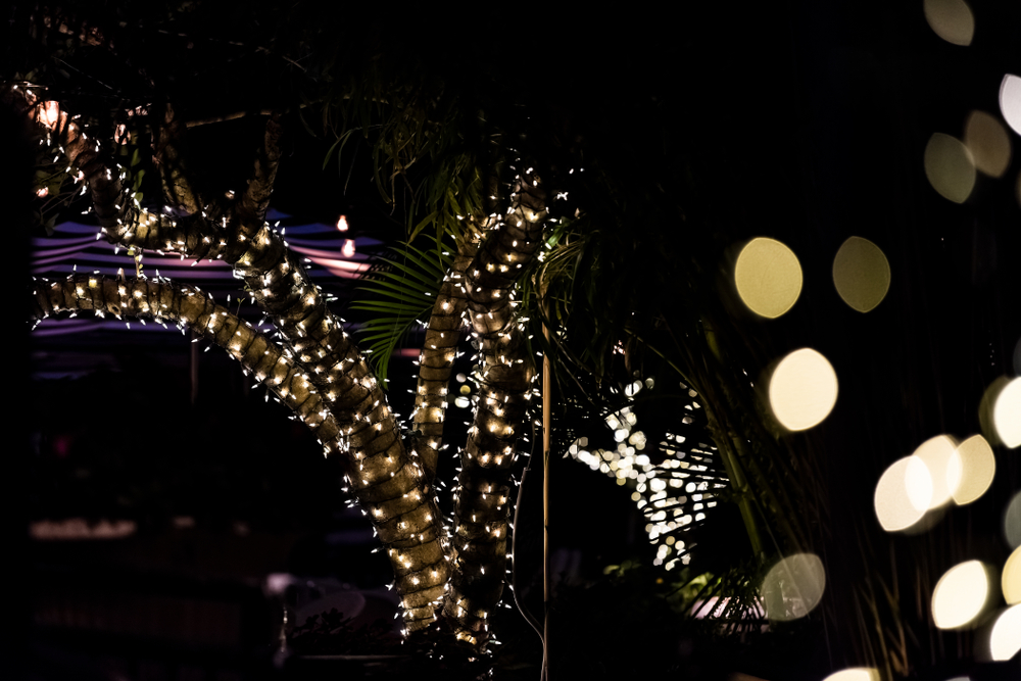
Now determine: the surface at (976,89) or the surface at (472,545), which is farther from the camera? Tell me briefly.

The farther one is the surface at (472,545).

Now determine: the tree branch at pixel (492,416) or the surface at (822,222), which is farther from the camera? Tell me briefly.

The farther one is the tree branch at pixel (492,416).

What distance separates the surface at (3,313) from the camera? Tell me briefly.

It's 2.46 m away.

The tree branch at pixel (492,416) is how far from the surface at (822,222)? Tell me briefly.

Looks like 1.69 m.

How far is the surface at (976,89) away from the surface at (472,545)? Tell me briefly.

About 2.32 m.

